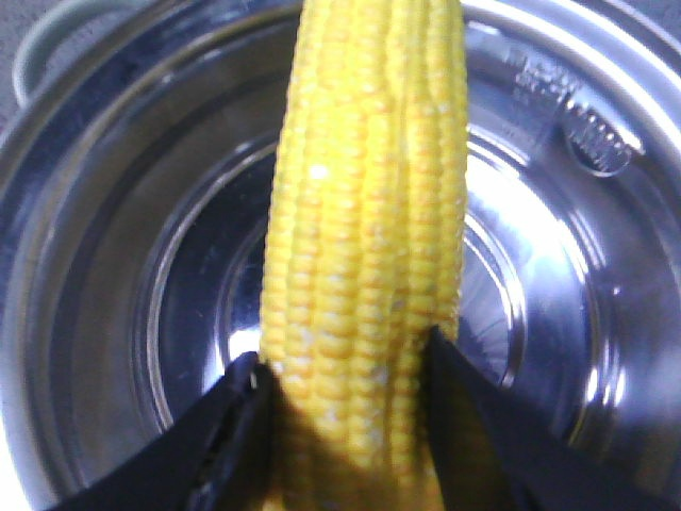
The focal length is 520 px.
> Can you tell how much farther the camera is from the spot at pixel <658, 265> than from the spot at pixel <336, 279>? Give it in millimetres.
63 millimetres
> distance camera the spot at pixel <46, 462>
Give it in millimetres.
144 millimetres
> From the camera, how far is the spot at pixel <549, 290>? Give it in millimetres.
211 millimetres
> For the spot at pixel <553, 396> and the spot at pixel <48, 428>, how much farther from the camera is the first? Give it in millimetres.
48 millimetres
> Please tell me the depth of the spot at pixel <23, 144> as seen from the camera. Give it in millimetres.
166 millimetres
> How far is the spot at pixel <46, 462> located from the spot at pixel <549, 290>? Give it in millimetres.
182 millimetres
